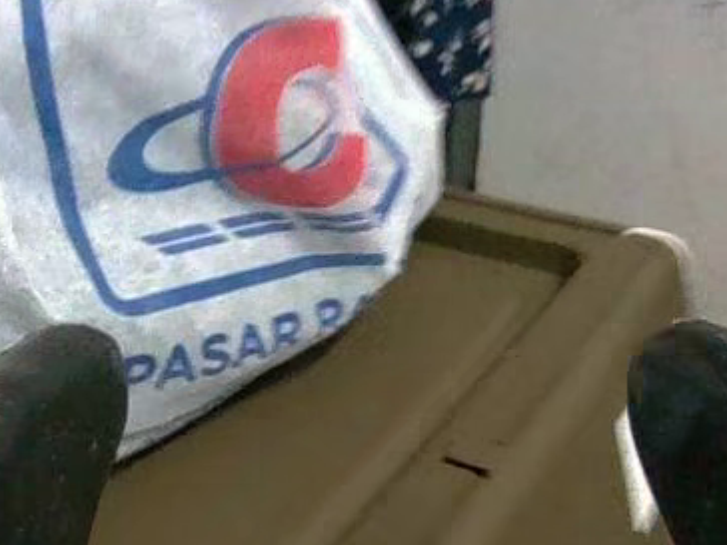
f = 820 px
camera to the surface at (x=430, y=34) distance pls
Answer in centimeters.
Approx. 97.8 cm

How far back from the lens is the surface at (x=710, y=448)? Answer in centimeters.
Approx. 8.4 cm

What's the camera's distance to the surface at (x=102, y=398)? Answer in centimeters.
Approx. 9.3 cm

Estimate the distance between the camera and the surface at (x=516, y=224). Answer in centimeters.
Approx. 40.3 cm

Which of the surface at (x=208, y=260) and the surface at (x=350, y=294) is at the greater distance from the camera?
The surface at (x=350, y=294)

